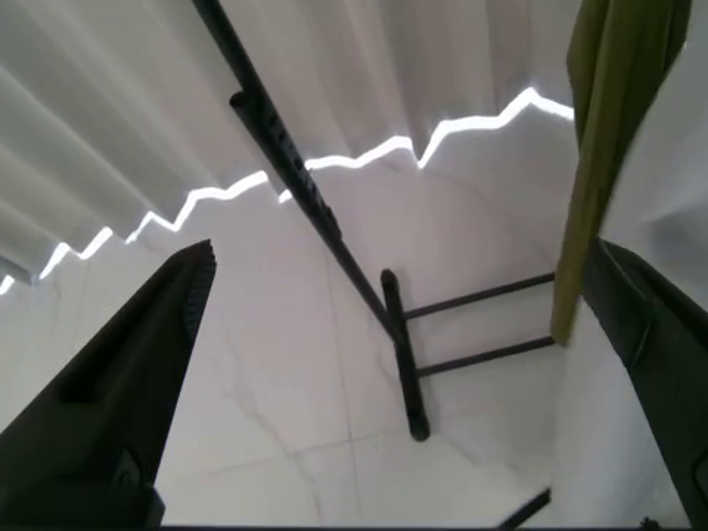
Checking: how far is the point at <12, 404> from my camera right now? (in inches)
53.4
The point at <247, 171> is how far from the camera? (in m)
1.457
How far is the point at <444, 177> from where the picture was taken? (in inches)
53.6
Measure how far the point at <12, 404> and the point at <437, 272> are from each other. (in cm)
124.7
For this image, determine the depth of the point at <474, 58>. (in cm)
123.2
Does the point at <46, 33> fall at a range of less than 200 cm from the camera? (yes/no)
yes
